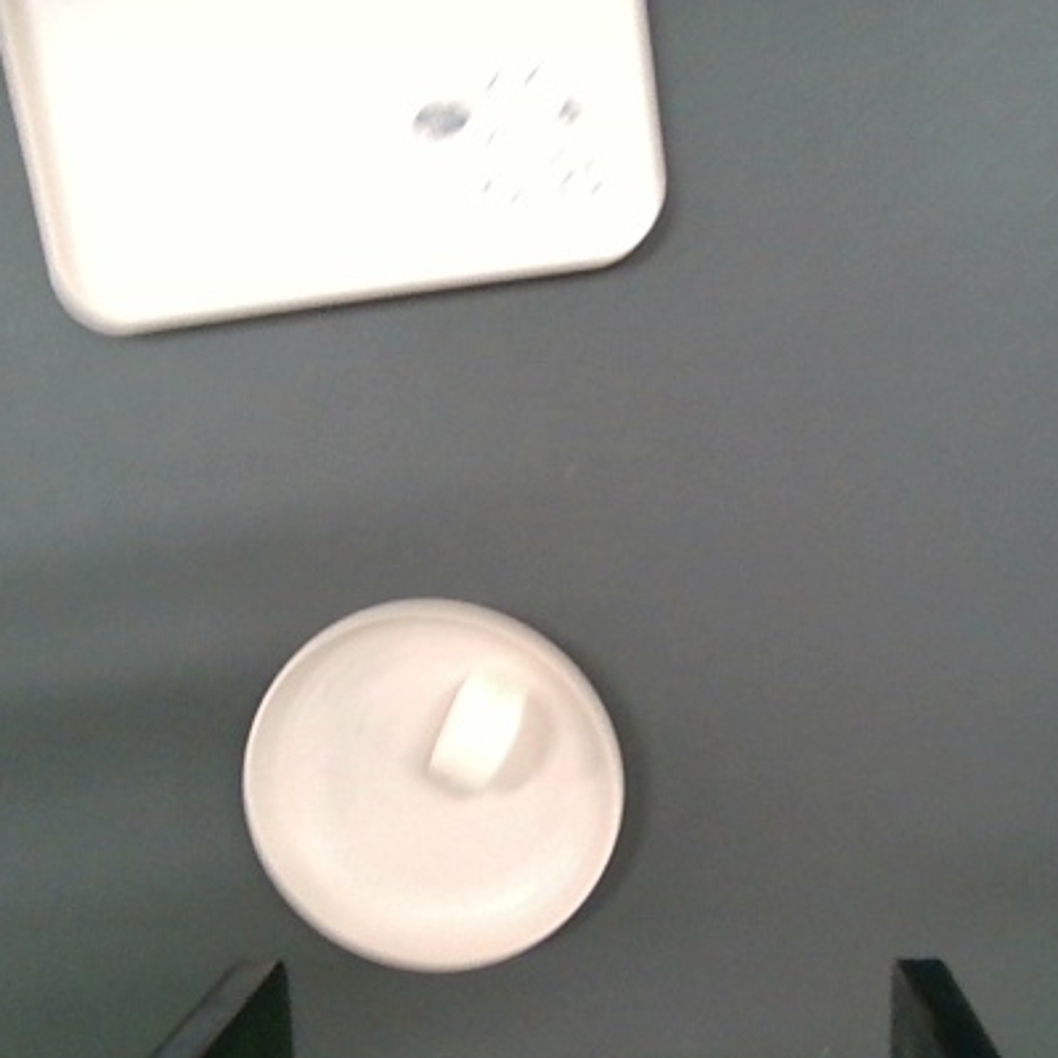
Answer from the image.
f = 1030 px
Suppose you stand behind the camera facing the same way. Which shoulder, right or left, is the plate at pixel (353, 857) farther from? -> right
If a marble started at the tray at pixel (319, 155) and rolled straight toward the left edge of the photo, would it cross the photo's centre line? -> no
